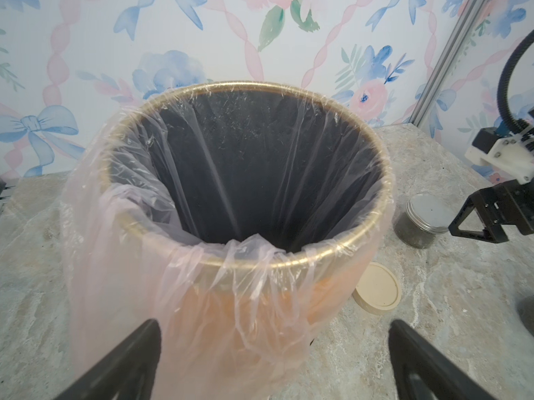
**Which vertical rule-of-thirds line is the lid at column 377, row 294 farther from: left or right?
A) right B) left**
B

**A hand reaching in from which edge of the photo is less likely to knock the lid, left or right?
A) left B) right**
A

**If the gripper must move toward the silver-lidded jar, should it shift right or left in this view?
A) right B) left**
A

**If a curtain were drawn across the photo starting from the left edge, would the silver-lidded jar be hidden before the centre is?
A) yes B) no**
B

